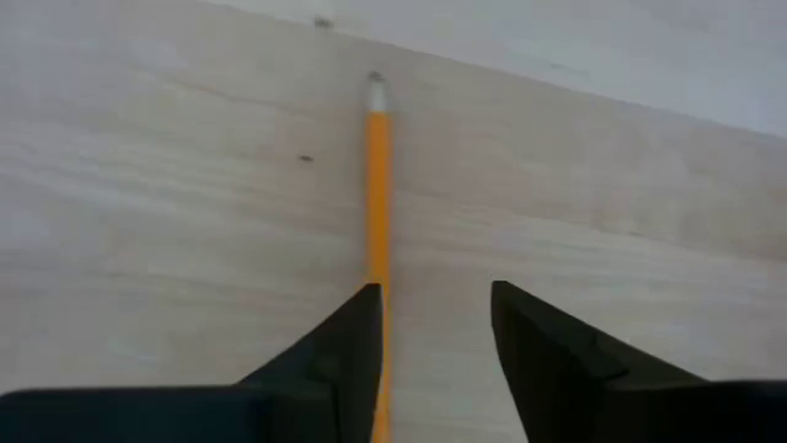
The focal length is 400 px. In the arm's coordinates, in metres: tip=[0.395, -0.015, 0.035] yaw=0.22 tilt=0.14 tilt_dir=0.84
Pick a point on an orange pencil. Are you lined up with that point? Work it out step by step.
Orange pencil: pixel (378, 121)
Where the gripper would land: (412, 248)
Error right in the image ≈ -0.011 m
Error up in the image ≈ 0.046 m
Image right, in the arm's axes = (cos(yaw), sin(yaw)) = (cos(0.22), sin(0.22)) = (0.976, 0.218)
Image up, in the arm's axes = (-sin(yaw), cos(yaw)) = (-0.218, 0.976)
Move = error right · image right + error up · image up = -0.011 · (0.976, 0.218) + 0.046 · (-0.218, 0.976) = (-0.021, 0.042) m
New position = tip + move = (0.395, -0.015) + (-0.021, 0.042) = (0.374, 0.027) m
Length of the move = √((-0.021)² + 0.042²) = 0.047 m
Lined up (within 0.02 m)? 0.047 ≥ 0.02, so no
